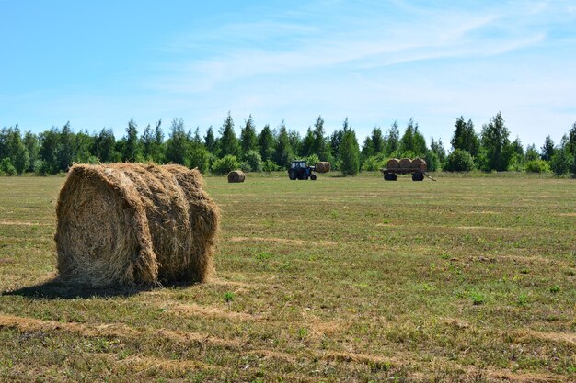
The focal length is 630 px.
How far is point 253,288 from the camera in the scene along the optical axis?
1192 centimetres

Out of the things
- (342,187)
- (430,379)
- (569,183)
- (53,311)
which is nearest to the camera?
(430,379)

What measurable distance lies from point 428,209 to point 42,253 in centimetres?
1886

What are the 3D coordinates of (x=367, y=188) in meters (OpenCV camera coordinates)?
(6.64, -0.23, 52.59)

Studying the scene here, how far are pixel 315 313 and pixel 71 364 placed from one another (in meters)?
3.90

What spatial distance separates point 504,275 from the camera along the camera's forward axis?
13.4 m

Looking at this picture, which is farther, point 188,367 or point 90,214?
point 90,214

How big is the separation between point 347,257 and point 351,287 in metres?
3.66

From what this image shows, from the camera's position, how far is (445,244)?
1830cm

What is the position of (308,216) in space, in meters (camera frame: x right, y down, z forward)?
(0.88, 1.05, 26.69)

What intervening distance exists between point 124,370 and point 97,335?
1456 millimetres

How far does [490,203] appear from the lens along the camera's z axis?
3450 centimetres

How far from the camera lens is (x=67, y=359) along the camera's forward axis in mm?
7766

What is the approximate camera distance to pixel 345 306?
1055 cm

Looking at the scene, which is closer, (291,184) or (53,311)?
(53,311)

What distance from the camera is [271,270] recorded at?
45.6ft

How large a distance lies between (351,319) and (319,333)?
99 cm

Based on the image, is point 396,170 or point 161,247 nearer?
point 161,247

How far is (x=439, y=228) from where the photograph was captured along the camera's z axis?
2244cm

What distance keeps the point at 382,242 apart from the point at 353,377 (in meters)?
11.3

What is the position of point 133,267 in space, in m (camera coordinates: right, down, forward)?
(-2.84, 1.41, 11.60)

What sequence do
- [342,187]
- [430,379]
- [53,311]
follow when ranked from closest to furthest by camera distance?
[430,379], [53,311], [342,187]

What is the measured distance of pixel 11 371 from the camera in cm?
736
